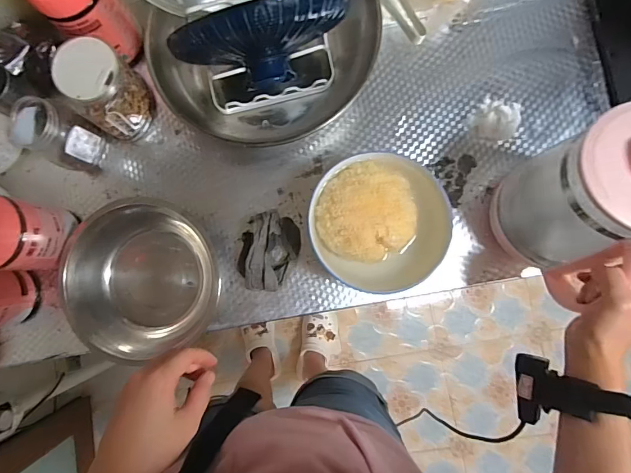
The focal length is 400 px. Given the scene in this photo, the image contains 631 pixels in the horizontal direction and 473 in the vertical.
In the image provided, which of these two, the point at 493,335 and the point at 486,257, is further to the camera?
the point at 493,335

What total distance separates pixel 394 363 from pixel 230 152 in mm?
998

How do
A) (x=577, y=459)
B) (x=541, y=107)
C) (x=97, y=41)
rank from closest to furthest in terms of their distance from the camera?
1. (x=577, y=459)
2. (x=97, y=41)
3. (x=541, y=107)

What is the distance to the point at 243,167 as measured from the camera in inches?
23.72

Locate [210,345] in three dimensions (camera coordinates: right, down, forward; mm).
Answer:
(-365, 378, 1340)

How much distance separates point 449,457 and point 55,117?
1428mm

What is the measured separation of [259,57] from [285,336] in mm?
1016

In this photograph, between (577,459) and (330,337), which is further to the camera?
(330,337)

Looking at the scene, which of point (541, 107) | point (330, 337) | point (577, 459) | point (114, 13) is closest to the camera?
point (577, 459)

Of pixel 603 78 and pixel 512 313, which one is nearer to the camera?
pixel 603 78

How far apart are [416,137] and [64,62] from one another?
0.484 metres

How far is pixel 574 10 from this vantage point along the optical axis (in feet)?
2.053

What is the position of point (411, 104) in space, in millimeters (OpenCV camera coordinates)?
(137, -194, 607)

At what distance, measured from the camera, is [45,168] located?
609 mm

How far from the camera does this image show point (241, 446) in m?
0.373

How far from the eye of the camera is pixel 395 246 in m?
0.507

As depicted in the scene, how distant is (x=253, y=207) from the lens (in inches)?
23.50

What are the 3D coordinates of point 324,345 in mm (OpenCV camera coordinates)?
(23, 339, 1247)

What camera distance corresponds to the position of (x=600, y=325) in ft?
1.356

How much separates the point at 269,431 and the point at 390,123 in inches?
17.59

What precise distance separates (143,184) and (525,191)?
535 millimetres

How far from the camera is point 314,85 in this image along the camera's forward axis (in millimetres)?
581

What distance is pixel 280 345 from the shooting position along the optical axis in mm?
1325
